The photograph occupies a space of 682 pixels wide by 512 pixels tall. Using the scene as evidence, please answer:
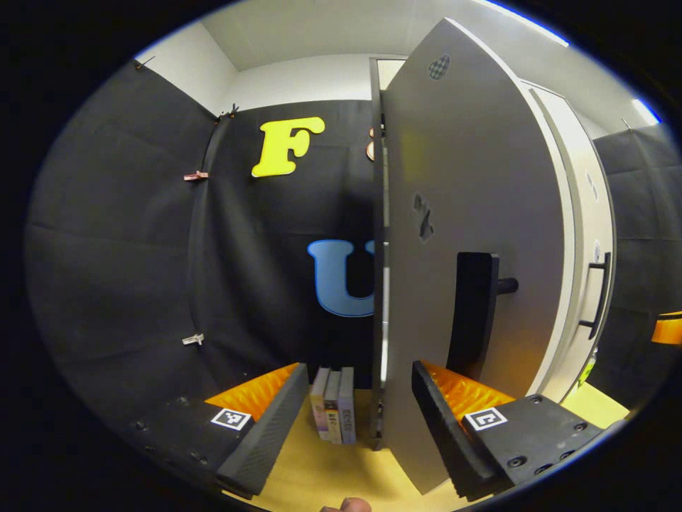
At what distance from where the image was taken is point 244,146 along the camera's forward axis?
0.815 meters

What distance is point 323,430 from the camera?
1.464 feet

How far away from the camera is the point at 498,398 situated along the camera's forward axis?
69 mm

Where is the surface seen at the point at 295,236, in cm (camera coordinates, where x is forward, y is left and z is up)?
(84.4, 17.1, 8.4)

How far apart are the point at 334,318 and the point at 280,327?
21.8 cm

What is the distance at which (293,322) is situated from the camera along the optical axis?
2.786ft

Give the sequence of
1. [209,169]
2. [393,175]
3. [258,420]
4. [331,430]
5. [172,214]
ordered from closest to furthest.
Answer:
[258,420]
[393,175]
[331,430]
[172,214]
[209,169]

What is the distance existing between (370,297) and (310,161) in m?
0.659

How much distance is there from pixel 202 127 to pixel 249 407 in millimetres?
1112

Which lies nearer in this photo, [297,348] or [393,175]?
[393,175]

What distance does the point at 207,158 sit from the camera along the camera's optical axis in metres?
0.771

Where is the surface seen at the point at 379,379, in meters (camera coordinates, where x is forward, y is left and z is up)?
(0.346, -0.063, -0.250)

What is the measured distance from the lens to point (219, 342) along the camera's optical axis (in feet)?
2.555

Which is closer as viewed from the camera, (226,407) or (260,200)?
(226,407)

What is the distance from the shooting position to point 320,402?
438mm

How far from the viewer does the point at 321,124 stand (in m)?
0.828

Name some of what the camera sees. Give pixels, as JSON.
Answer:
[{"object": "wooden floor", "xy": [326, 469]}]

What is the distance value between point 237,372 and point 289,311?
412 millimetres
